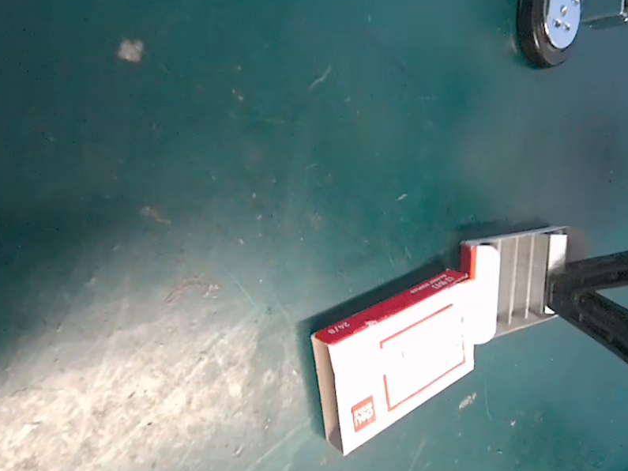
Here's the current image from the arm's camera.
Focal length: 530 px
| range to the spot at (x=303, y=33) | 15.8 cm |
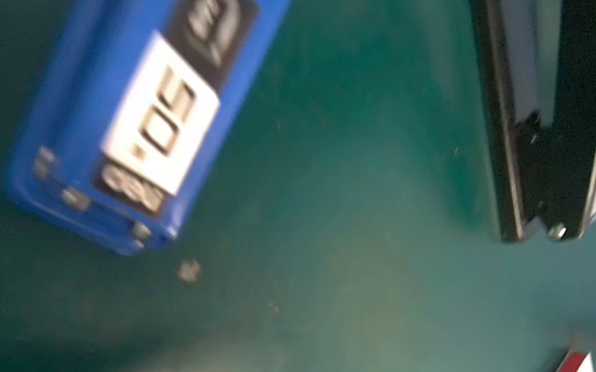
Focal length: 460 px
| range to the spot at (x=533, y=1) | 20.9 cm |
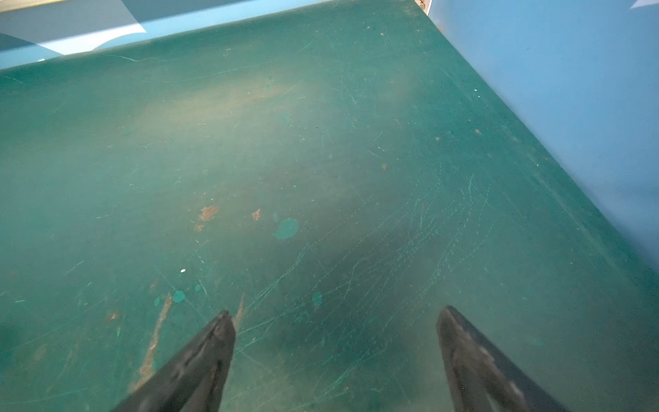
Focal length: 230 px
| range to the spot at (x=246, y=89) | 25.6 cm |
